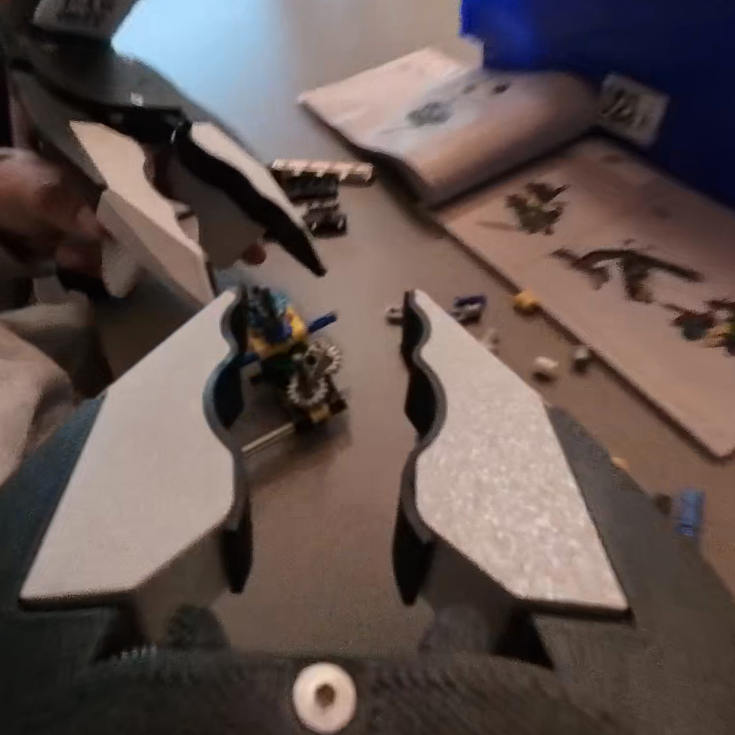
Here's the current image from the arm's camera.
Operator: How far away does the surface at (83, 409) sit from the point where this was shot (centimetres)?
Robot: ~8.7 cm.
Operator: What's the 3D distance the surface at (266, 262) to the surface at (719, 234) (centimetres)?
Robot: ~24.1 cm.
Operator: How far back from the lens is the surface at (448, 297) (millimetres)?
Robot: ~274 mm.
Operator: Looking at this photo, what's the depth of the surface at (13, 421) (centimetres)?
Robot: ~19.1 cm.
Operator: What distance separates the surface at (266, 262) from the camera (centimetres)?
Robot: ~30.0 cm.
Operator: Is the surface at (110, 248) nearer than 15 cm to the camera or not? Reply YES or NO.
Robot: NO.
